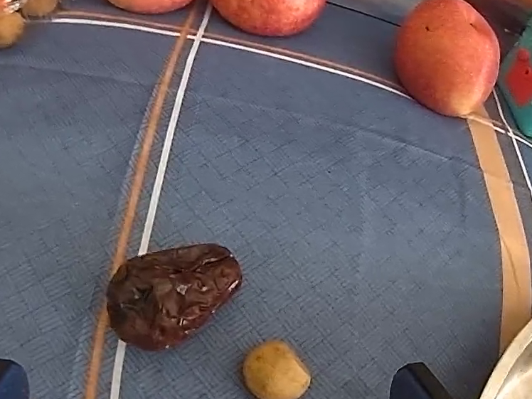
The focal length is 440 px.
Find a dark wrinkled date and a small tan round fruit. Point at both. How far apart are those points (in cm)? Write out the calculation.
Dark wrinkled date: pixel (172, 296), depth ≈ 15.5 cm
Small tan round fruit: pixel (274, 373), depth ≈ 15.7 cm
Difference in the image plane ≈ 4.8 cm
Depth difference = 15.7 − 15.5 = 0.2 cm
Total distance = √(difference in the image plane² + depth difference²) = √(4.8² + 0.2²) = 4.8 cm
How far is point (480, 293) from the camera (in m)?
0.20
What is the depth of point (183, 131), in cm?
21.8
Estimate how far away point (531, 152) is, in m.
0.26
